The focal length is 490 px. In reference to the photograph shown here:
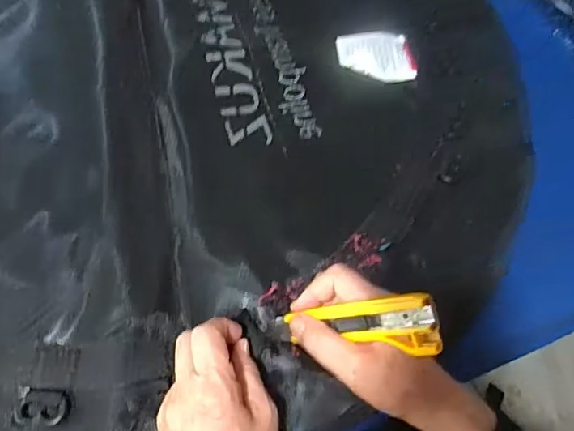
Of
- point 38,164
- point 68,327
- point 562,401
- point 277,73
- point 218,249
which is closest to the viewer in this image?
point 68,327

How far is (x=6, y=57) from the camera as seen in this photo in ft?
1.956

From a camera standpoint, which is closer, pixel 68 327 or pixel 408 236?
pixel 68 327

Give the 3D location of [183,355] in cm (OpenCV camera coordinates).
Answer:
(-7.7, 10.4, 36.9)

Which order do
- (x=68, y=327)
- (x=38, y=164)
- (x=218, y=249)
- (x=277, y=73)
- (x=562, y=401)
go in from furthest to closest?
(x=562, y=401) > (x=277, y=73) > (x=38, y=164) > (x=218, y=249) > (x=68, y=327)

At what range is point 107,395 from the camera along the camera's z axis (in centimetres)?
39.7

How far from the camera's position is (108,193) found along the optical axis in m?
0.497

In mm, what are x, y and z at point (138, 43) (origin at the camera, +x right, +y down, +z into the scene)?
(-185, -213, 609)

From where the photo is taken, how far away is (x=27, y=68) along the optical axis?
588 mm

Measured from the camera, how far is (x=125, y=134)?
539 mm

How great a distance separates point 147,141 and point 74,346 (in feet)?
0.737

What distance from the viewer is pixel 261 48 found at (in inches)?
23.42

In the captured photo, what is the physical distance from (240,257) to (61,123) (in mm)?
262

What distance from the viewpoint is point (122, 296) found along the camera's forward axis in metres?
0.437

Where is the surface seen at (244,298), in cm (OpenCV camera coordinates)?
(-3.8, 7.3, 43.7)

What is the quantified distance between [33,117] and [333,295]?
39.6 centimetres

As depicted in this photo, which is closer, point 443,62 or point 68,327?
point 68,327

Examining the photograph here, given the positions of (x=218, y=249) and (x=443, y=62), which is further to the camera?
(x=443, y=62)

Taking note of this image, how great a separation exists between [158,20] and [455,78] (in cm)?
37.7

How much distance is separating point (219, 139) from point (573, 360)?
0.964 metres

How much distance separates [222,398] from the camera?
1.113ft

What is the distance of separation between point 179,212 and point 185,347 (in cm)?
15.3

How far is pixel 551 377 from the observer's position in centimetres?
107.5
